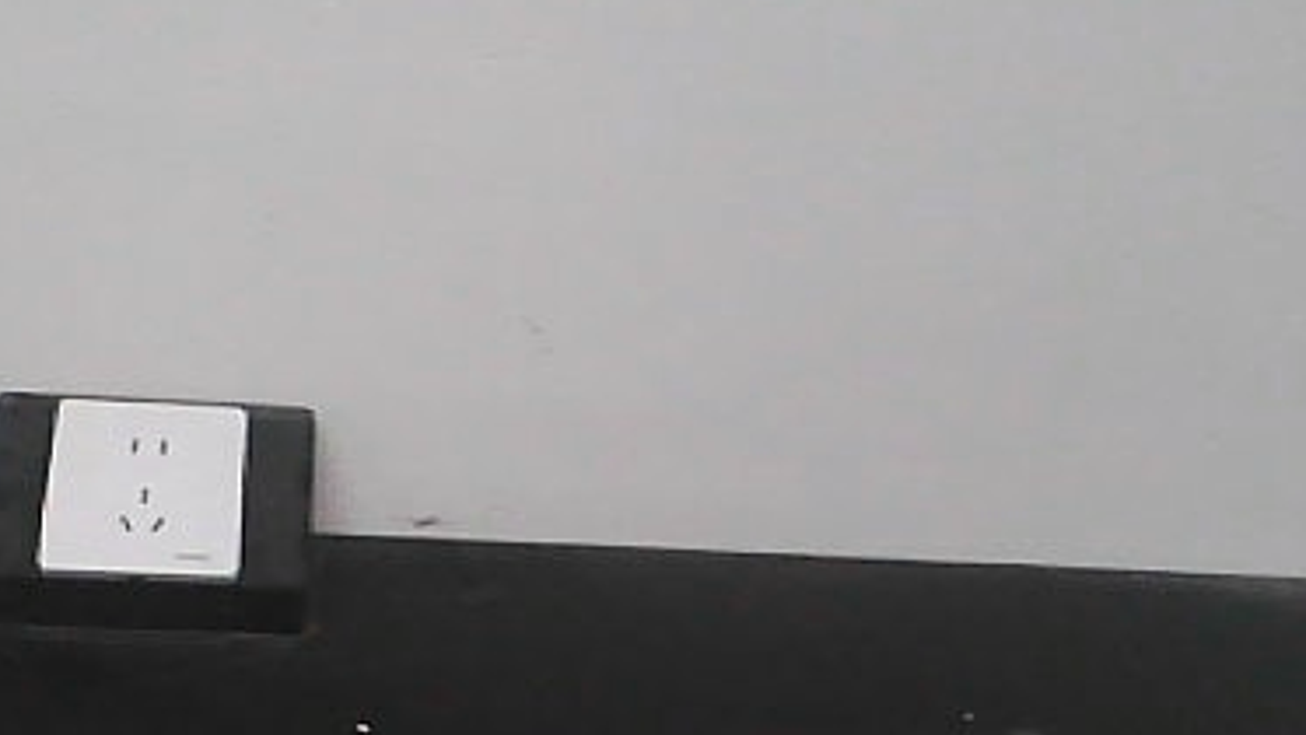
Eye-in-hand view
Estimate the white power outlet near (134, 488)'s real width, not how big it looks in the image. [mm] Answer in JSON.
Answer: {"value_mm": 84}
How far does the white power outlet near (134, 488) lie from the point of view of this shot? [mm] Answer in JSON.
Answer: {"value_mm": 759}
